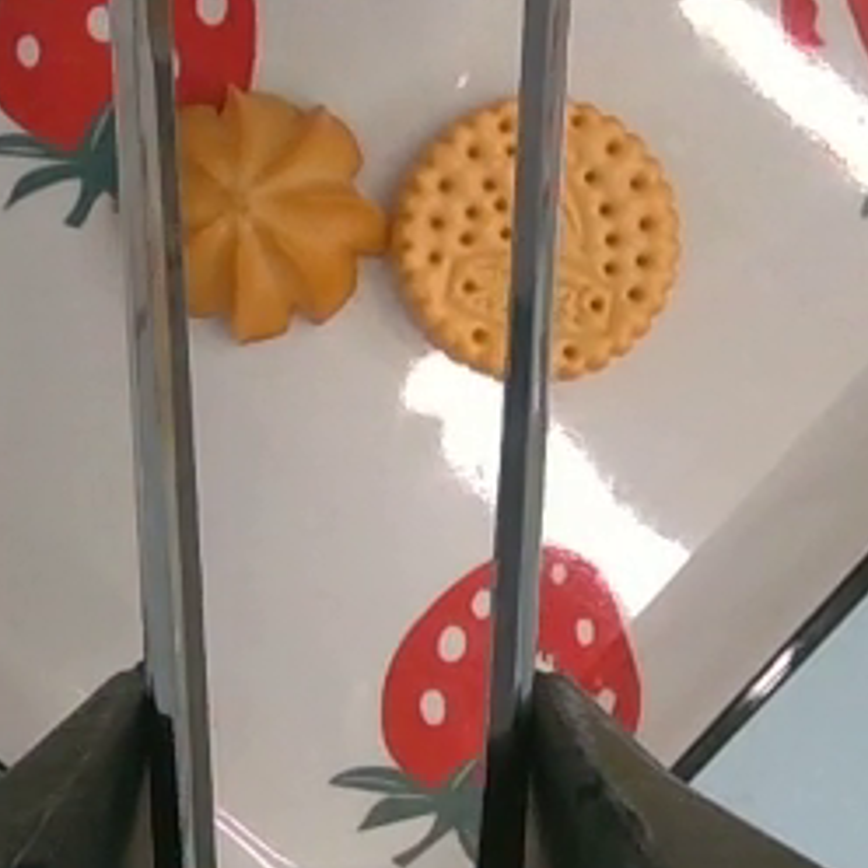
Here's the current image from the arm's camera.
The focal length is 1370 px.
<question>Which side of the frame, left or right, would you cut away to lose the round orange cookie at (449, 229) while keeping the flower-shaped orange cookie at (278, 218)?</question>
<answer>Right.</answer>
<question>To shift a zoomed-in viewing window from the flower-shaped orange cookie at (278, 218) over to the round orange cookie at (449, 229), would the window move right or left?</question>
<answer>Right.</answer>
